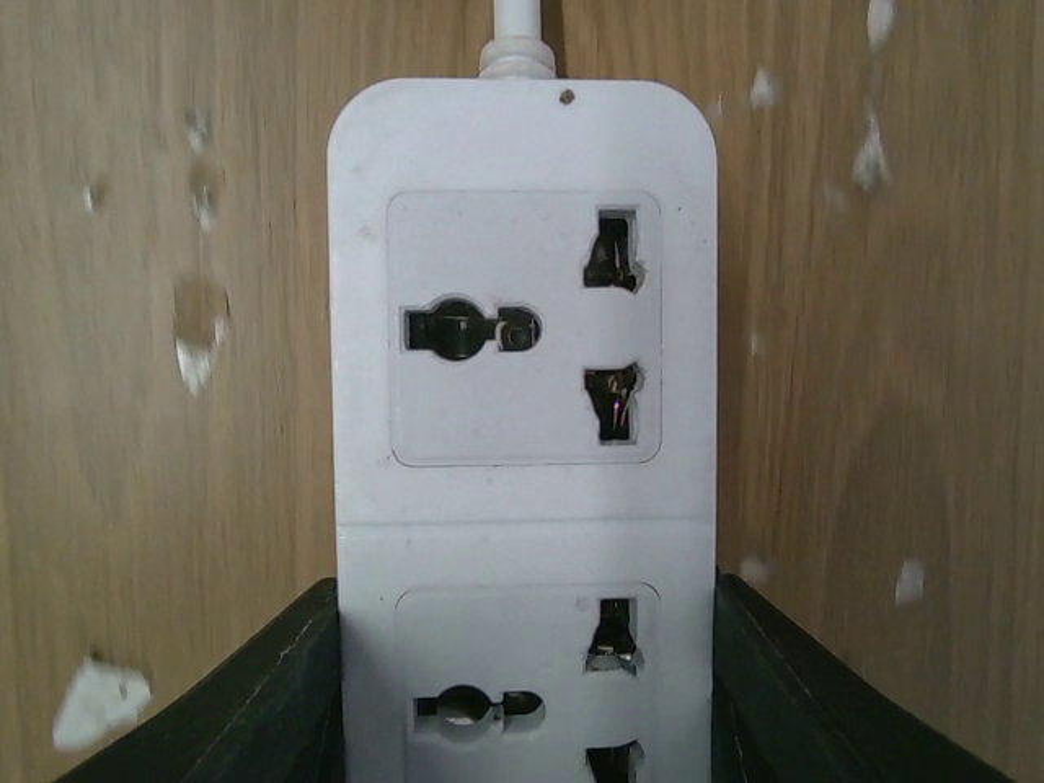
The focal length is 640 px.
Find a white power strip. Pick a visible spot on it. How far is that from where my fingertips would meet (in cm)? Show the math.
Where the fingertips would meet: pixel (527, 613), depth ≈ 9.6 cm
White power strip: pixel (524, 227), depth ≈ 8.0 cm
Ahead = object depth − fingertip depth = 8.0 − 9.6 = -1.6 cm
Right of the fingertips ≈ -0.1 cm
Down from the fingertips ≈ -5.4 cm
Distance = √(ahead² + right² + down²) = √((-1.6)² + (-0.1)² + (-5.4)²) = 5.6 cm
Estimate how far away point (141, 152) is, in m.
0.103
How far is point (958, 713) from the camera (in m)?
0.126
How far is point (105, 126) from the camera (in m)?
0.102
